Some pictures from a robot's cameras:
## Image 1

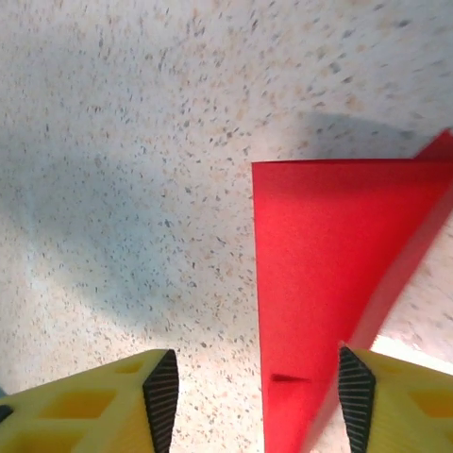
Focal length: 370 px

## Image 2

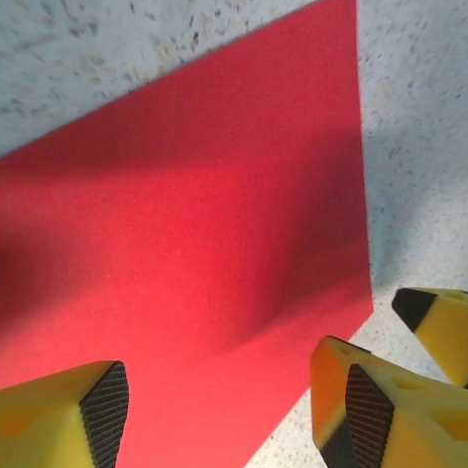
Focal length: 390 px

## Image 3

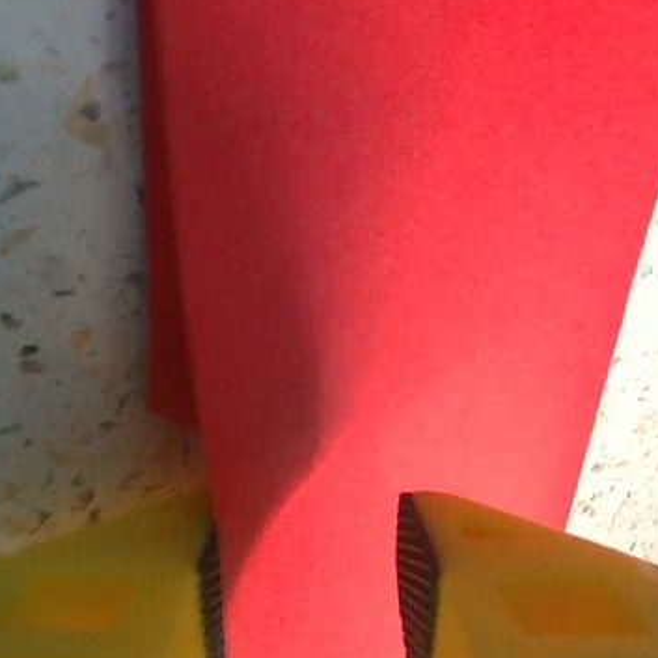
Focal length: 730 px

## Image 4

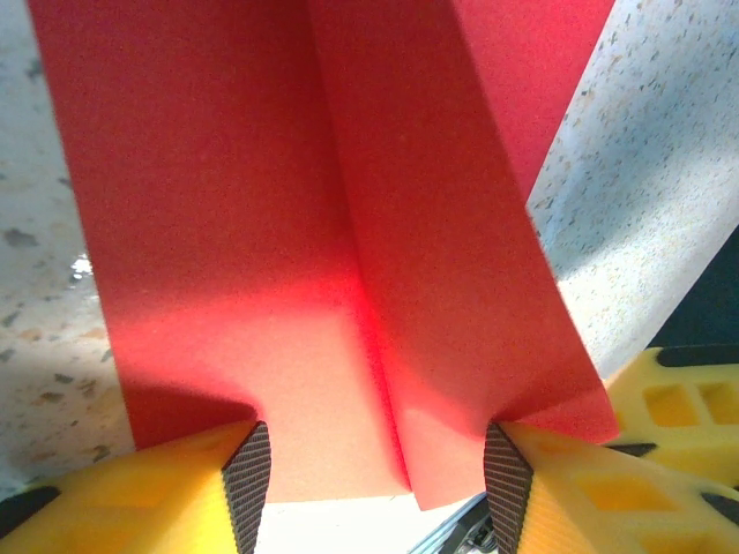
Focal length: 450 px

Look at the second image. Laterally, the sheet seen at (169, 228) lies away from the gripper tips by 22 mm to the left.
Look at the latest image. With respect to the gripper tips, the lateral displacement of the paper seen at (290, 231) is 13 mm to the left.
